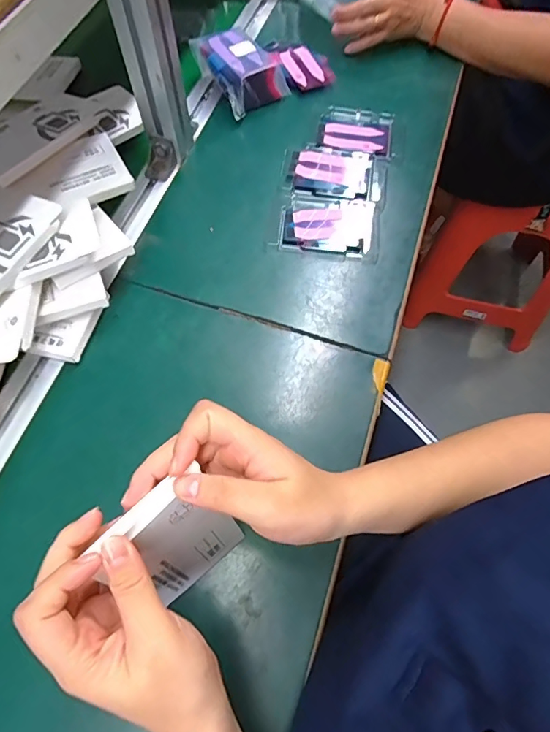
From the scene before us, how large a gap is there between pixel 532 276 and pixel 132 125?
1.189 meters

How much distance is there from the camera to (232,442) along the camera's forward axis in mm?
274

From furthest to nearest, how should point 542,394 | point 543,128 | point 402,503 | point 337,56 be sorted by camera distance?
point 542,394 → point 543,128 → point 337,56 → point 402,503

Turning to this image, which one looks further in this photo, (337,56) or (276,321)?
(337,56)

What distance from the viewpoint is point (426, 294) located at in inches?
47.50

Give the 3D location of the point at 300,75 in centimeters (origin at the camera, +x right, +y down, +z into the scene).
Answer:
(3.5, -39.0, 61.9)

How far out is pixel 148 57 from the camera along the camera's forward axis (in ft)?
1.483

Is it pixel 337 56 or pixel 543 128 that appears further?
pixel 543 128

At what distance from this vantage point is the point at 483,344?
126.0 cm

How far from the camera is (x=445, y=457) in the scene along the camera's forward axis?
0.345 meters

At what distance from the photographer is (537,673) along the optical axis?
19.3cm

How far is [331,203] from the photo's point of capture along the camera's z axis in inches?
21.06

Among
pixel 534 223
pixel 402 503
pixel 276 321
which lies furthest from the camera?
pixel 534 223

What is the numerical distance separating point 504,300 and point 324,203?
1034 mm

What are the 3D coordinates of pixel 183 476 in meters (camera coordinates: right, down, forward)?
(-0.053, 0.065, 0.271)

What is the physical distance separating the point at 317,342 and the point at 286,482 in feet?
0.725

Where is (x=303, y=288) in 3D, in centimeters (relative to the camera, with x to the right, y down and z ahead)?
(3.1, -8.2, 49.4)

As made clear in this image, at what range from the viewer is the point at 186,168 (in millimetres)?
569

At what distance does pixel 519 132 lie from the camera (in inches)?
29.97

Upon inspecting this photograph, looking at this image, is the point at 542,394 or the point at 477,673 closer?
the point at 477,673

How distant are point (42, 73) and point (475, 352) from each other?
113.9 cm

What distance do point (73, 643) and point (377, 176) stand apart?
54.4 centimetres

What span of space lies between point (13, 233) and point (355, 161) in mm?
386
